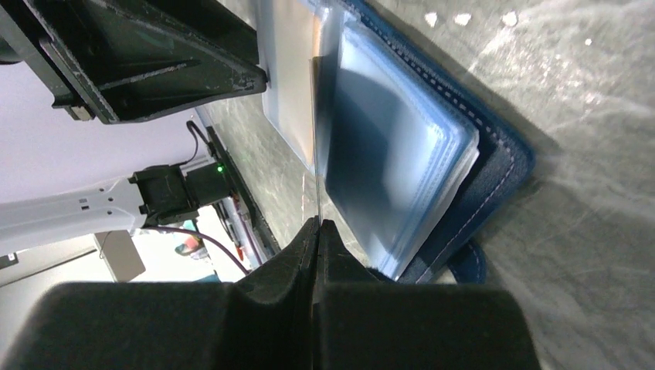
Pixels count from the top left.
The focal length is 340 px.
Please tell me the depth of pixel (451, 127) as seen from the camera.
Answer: 8.5 cm
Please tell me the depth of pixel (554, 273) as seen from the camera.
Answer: 8.9 cm
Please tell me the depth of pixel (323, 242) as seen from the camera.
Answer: 11.1 cm
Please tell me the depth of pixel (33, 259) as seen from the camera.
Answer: 313.4 cm
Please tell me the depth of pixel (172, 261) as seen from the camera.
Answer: 321.2 cm
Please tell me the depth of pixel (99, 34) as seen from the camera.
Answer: 15.4 cm
